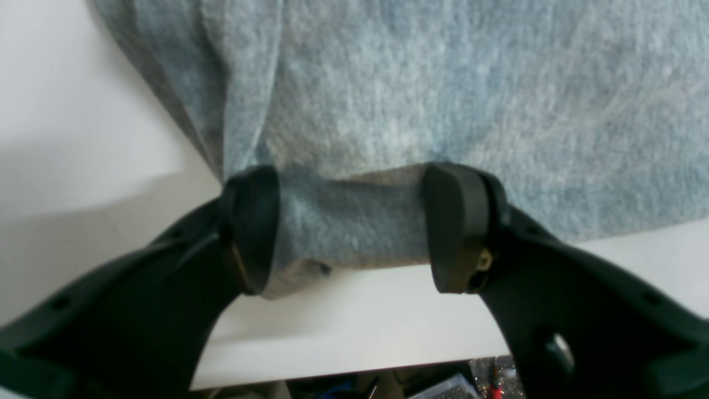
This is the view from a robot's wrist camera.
nearest to cam (the surface at [85, 106]|the surface at [232, 70]) - the surface at [232, 70]
estimated depth of the surface at [593, 139] - 3.9 in
nearest pick (the surface at [24, 295], the surface at [239, 69]) - the surface at [239, 69]
range to the surface at [55, 284] - 6.3 in
straight-line distance the surface at [239, 69] to the surface at [232, 70] - 0.1 in
range the surface at [593, 139] to the surface at [492, 353] - 4.2 in
the surface at [492, 353] depth estimate - 5.7 in
